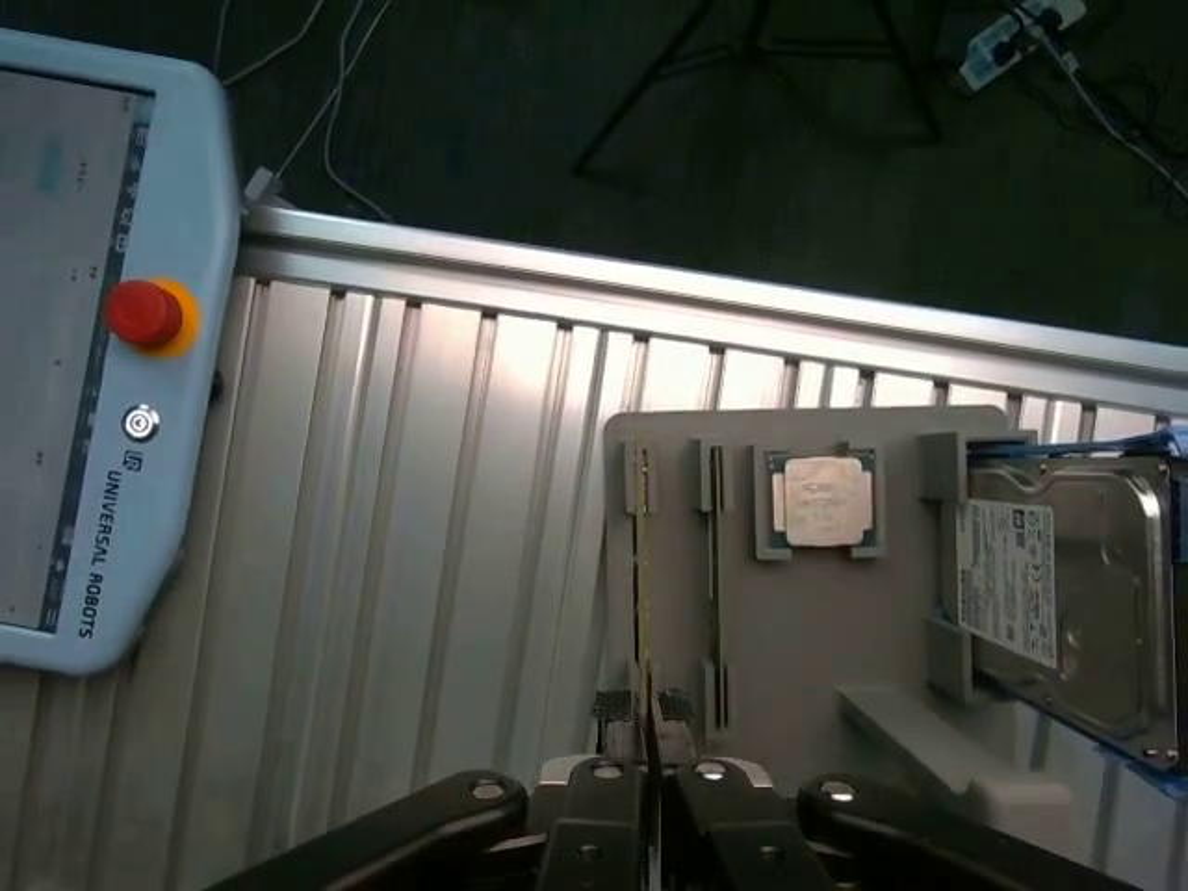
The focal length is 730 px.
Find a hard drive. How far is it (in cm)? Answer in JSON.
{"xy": [1057, 596], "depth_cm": 27.4}
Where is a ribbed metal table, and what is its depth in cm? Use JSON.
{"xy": [426, 557], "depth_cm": 37.6}
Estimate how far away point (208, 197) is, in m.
0.341
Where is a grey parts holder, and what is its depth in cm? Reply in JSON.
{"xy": [817, 630], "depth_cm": 37.1}
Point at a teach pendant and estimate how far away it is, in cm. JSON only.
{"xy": [91, 351], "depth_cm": 34.4}
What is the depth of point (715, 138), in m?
1.216
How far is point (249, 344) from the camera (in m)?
0.381
